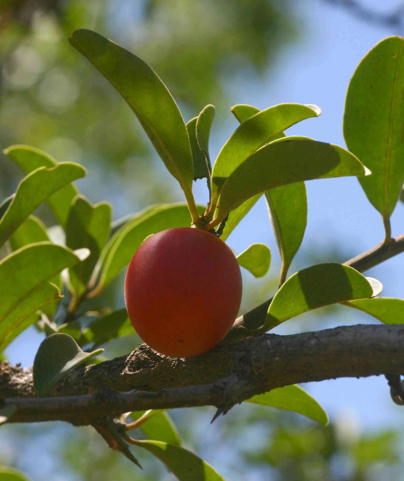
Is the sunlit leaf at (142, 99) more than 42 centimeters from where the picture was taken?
nope

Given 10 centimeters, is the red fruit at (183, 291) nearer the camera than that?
nope

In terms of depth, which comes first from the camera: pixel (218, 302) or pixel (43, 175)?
pixel (218, 302)

